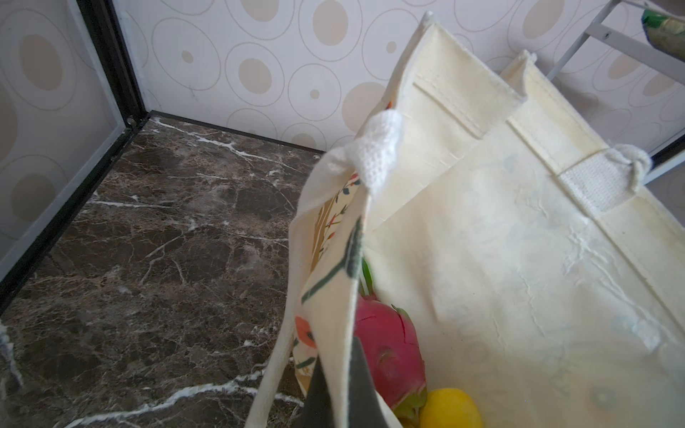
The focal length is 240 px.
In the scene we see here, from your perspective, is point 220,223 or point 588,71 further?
point 588,71

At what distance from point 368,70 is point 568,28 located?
34.8cm

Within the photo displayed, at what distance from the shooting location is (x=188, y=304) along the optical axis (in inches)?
11.09

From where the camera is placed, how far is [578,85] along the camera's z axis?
19.24 inches

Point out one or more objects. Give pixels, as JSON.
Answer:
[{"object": "lemon", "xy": [450, 407]}]

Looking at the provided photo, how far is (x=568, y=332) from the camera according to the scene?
20.7 cm

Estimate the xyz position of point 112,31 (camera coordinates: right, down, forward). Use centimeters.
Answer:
(-33.7, -25.5, 35.6)

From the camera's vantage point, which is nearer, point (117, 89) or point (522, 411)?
point (522, 411)

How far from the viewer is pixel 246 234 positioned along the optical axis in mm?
356

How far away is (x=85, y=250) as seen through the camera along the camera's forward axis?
282 mm

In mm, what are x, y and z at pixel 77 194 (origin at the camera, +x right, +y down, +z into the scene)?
(-386, -28, 353)

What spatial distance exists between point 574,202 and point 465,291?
0.130 m

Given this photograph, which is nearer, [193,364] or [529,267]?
[529,267]

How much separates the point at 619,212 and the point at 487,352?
0.165m

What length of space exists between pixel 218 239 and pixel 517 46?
0.592m

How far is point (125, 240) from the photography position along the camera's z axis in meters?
0.301

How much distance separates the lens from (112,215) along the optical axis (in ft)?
1.030

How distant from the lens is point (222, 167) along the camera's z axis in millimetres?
416
